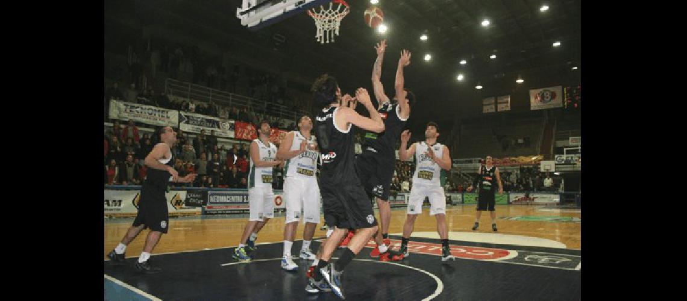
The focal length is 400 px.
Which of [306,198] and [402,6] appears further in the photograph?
[402,6]

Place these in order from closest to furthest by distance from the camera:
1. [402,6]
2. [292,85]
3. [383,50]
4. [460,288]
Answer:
1. [460,288]
2. [383,50]
3. [402,6]
4. [292,85]

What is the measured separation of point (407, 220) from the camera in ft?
21.5

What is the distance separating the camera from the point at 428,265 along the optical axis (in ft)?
18.6

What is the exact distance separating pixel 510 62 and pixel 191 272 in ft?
96.7

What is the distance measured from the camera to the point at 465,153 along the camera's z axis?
120 ft

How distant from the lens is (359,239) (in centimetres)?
426

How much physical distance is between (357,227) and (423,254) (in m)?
2.86

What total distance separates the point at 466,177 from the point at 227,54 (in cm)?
2193

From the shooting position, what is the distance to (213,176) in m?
16.2

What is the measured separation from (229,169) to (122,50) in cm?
920

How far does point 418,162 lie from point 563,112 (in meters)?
33.2

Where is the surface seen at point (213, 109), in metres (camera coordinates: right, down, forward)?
(-6.17, -1.92, 19.05)

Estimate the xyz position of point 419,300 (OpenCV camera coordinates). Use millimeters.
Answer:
(737, 1447, 3895)

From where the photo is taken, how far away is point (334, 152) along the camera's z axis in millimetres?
4484

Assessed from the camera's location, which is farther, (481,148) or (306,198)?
(481,148)

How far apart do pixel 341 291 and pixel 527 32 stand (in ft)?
81.0

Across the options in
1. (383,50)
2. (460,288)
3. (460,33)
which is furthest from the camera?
(460,33)

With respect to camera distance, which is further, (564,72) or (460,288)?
(564,72)

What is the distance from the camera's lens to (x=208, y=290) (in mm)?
4273

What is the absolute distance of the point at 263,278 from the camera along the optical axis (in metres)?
4.85

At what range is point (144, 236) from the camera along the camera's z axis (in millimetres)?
9273

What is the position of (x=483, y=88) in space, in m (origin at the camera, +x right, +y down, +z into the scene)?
(12.72, -5.66, 36.59)
